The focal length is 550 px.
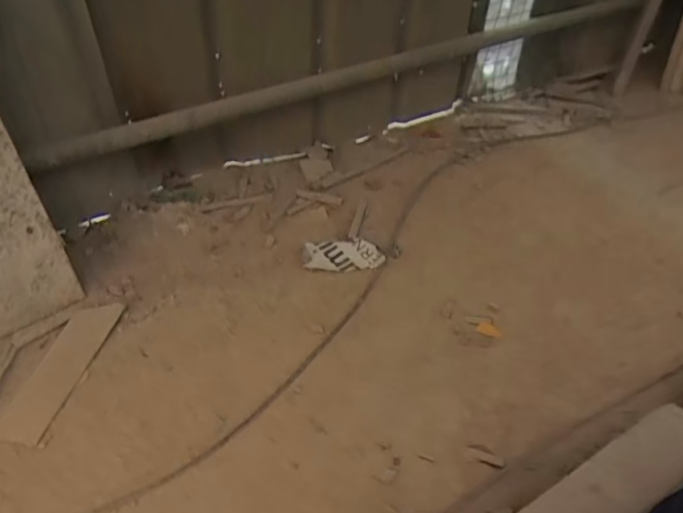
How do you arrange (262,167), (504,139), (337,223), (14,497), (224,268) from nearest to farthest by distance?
1. (14,497)
2. (224,268)
3. (337,223)
4. (262,167)
5. (504,139)

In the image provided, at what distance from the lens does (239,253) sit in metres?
1.227

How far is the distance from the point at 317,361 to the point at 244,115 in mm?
661

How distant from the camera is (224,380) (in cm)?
98.6

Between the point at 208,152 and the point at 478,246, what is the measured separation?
0.733 m

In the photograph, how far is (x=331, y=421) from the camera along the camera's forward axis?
92.8 centimetres

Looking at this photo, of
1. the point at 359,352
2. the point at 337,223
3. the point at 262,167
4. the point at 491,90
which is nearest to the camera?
the point at 359,352

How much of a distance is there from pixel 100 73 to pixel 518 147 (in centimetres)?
111.9

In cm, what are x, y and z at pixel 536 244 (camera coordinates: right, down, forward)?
(45.1, -2.7, 126.4)

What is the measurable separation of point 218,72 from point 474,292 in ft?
2.653

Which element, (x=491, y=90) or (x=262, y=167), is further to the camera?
(x=491, y=90)

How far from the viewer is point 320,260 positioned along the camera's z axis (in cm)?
119.9

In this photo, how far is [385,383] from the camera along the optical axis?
3.243 ft

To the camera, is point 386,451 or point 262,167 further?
point 262,167

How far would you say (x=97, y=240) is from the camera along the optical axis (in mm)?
1236

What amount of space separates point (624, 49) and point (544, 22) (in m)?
0.821

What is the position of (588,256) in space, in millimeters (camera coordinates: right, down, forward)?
(560, -1, 1241)

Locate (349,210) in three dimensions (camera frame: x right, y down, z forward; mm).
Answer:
(21, -113, 1338)

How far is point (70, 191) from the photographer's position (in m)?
1.211

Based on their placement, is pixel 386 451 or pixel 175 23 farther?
pixel 175 23

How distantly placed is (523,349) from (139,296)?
774mm

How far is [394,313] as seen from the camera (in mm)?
1102

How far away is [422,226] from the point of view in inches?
50.64
